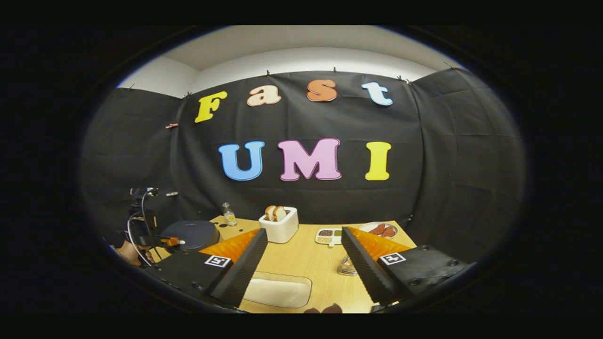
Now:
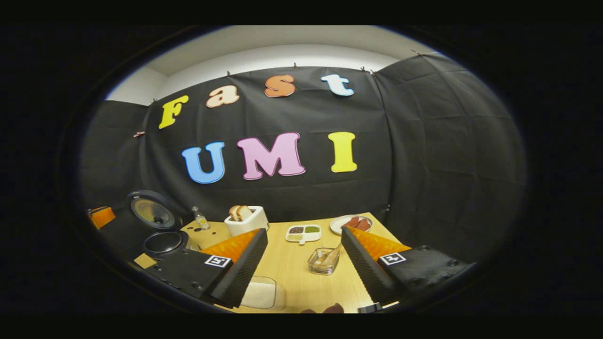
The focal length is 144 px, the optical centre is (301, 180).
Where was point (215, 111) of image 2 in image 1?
[256, 110]
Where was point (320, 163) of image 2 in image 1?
[355, 170]
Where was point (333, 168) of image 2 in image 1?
[367, 176]
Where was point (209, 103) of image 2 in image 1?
[250, 102]
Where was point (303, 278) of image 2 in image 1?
[329, 278]
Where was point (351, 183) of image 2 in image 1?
[382, 191]
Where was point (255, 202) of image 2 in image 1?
[289, 203]
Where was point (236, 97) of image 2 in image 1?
[278, 97]
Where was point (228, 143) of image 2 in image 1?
[269, 144]
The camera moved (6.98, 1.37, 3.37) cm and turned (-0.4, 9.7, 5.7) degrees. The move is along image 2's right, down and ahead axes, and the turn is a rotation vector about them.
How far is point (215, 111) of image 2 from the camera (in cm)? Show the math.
In image 1: (256, 110)
Lens distortion: too large to triangulate
Estimated depth: about 66.0 cm
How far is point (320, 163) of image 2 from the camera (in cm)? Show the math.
In image 1: (355, 170)
Lens distortion: small
Corrected for the turn = (355, 170) rotated by (0.4, -9.7, -5.7) degrees = (327, 166)
Shift in x = 327 - 320 = 7 px, too small to triangulate
Estimated depth: about 76.4 cm
